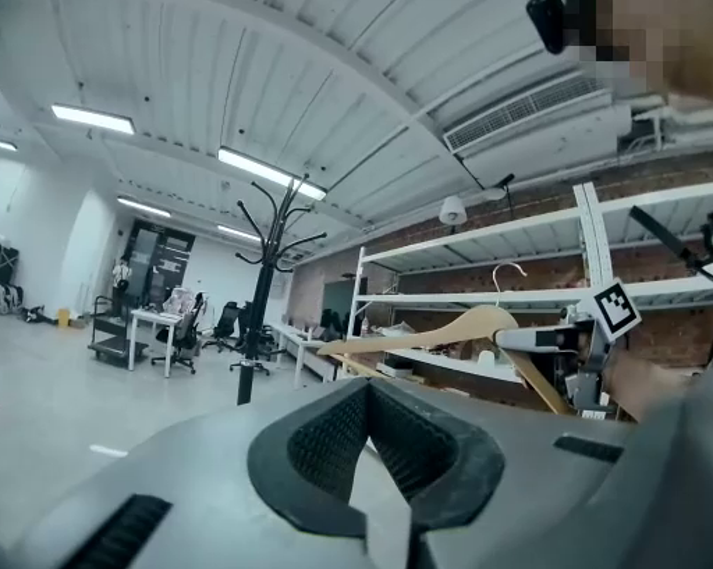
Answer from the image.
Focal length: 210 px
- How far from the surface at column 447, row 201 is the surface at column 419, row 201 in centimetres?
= 126
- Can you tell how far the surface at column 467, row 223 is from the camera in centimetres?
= 201
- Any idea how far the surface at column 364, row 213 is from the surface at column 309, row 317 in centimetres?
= 252
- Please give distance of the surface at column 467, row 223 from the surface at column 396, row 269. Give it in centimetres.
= 96
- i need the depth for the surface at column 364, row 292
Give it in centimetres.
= 237
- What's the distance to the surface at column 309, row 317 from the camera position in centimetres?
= 453
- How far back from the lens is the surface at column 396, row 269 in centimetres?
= 249
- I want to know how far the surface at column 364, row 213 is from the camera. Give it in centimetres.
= 334
